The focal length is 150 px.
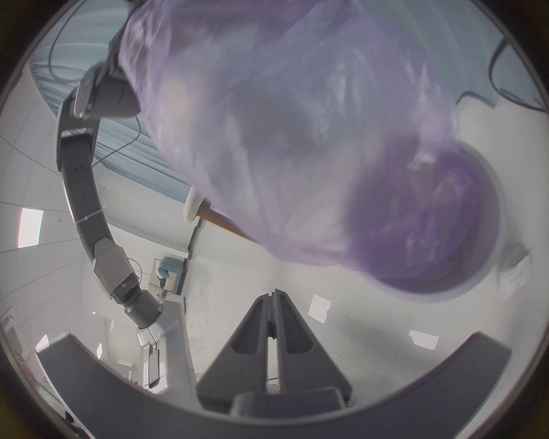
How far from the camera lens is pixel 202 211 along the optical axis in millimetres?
371

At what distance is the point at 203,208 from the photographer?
367mm

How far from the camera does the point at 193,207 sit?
1.126ft
